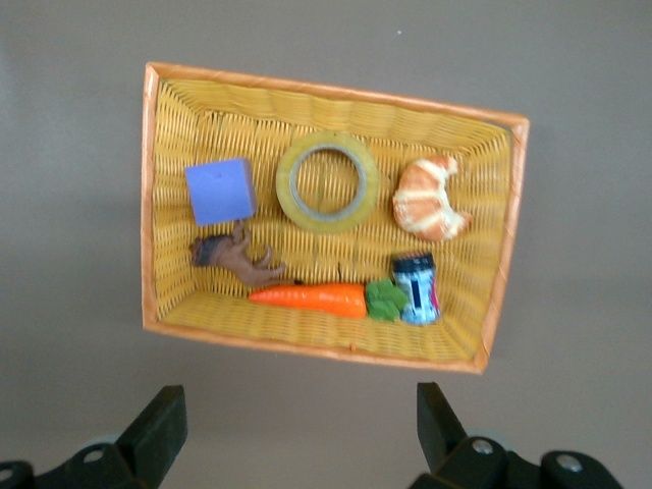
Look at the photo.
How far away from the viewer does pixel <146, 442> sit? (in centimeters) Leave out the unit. 11.7
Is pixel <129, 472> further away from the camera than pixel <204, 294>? Nope.
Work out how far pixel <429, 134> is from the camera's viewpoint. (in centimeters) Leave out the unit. 43.3
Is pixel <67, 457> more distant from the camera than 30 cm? Yep.
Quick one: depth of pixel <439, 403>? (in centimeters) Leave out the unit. 12.9
